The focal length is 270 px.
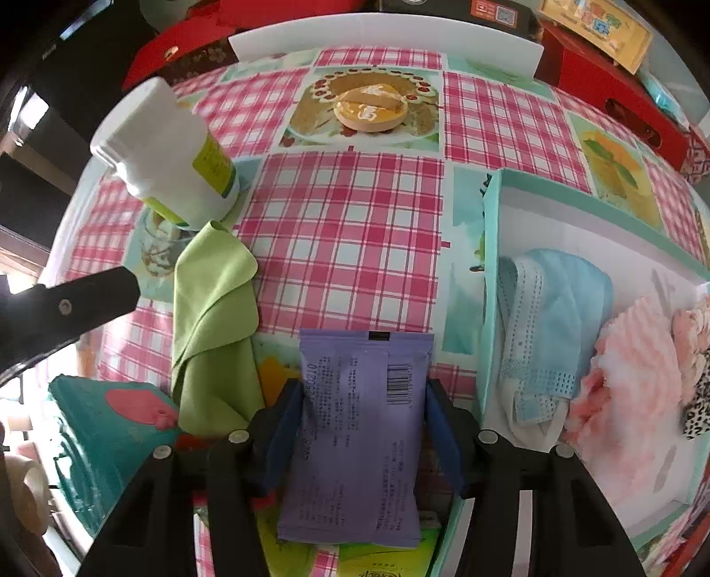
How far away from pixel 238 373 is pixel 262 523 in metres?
0.076

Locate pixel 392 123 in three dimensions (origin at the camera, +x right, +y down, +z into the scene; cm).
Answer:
(2.1, -12.6, 14.8)

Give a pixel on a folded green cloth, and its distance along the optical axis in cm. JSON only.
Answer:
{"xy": [213, 320], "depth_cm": 12.3}

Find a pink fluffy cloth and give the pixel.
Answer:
[629, 368]

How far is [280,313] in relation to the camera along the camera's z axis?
141mm

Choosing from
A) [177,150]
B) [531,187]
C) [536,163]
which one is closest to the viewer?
[177,150]

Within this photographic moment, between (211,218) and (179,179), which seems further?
(211,218)

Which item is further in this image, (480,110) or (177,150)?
(480,110)

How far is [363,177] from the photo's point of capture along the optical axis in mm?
154

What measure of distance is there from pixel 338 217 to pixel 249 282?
6.2 centimetres

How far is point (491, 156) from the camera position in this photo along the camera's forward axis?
148 mm

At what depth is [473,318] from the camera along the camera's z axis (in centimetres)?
13.0

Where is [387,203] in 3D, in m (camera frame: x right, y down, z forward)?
(0.016, -0.063, 0.148)

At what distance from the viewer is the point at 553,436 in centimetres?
9.2

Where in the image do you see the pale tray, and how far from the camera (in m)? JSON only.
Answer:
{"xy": [488, 289], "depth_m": 0.113}

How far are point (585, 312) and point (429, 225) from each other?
0.097 meters

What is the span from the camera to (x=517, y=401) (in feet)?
0.367

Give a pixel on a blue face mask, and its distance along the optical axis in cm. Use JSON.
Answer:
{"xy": [554, 320], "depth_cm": 10.6}

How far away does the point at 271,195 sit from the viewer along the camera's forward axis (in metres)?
0.159

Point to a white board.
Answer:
(386, 31)

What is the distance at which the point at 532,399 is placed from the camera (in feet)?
0.353

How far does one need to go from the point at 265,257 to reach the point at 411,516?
151 millimetres

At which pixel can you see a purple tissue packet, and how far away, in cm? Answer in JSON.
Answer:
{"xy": [355, 444], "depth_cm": 10.4}
